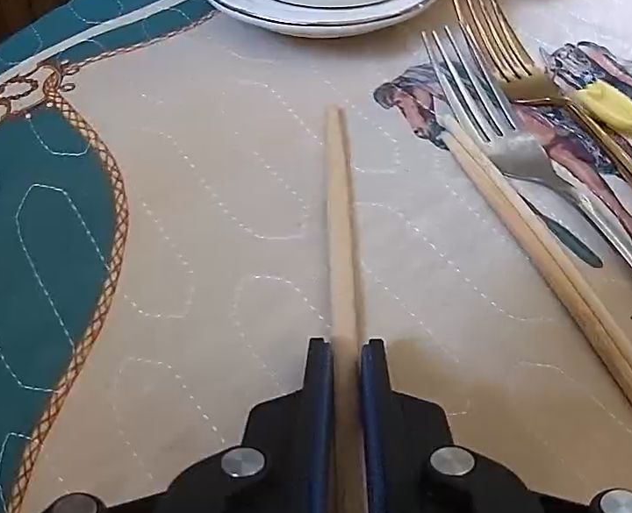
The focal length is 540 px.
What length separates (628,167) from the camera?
164 mm

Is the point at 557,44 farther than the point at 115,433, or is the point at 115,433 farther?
the point at 557,44

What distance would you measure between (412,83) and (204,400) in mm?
130

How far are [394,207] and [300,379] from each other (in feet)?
0.193

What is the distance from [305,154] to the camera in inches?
6.59

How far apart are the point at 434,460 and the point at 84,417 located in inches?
3.44

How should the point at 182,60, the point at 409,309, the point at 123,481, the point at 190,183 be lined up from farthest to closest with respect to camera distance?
the point at 182,60
the point at 190,183
the point at 409,309
the point at 123,481

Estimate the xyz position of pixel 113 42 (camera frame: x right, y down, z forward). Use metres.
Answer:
(-0.082, -0.085, 0.194)

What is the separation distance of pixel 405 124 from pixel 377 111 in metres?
0.011

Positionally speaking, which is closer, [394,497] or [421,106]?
[394,497]

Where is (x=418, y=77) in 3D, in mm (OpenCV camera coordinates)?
(37, -65, 188)

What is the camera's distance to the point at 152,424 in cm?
12.1

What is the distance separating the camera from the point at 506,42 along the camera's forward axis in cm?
19.9

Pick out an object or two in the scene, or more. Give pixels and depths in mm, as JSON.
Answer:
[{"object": "single wooden chopstick", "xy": [342, 215], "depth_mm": 155}]

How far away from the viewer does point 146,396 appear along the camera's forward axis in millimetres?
125

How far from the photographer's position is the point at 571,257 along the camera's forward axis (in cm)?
14.8

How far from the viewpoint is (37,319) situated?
0.435 ft

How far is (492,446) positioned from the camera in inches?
4.70
